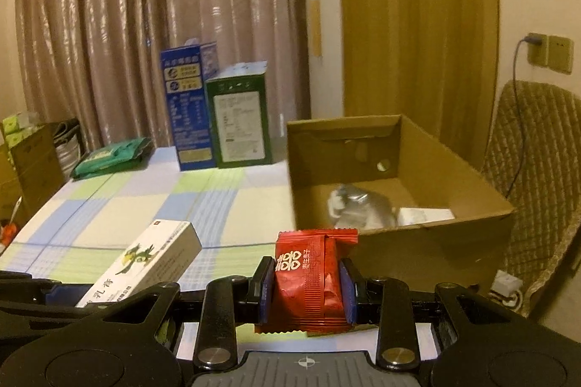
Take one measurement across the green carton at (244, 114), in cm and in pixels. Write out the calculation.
Real size: about 12.0 cm
Opposite edges: (210, 116), (267, 113)
Size in the image = sqrt((267 - 210)^2 + (116 - 113)^2) = 57 px
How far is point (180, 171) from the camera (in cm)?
68.8
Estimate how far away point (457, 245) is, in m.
0.26
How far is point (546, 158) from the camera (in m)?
0.58
